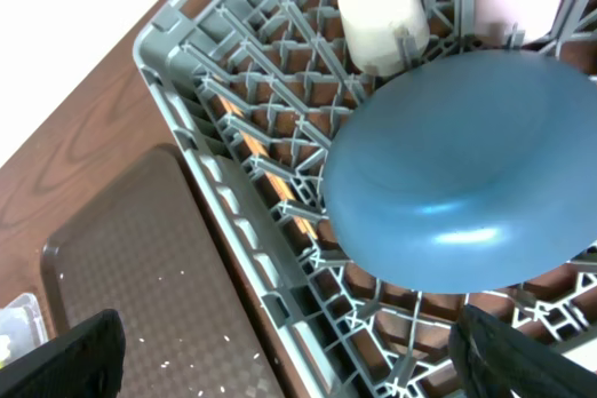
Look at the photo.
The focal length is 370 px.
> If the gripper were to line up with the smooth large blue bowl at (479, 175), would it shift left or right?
right
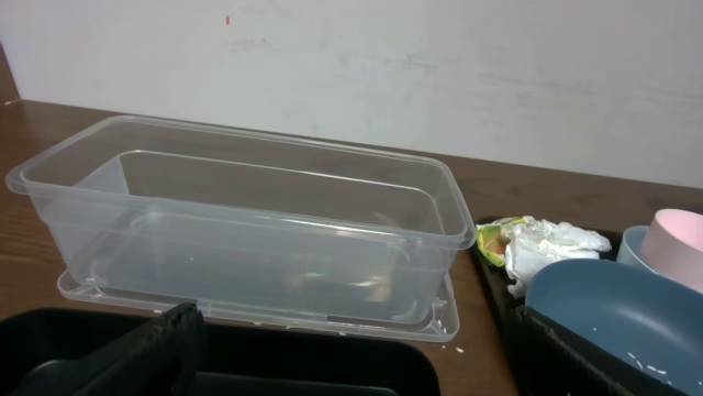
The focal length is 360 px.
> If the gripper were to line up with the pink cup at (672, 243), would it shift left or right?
right
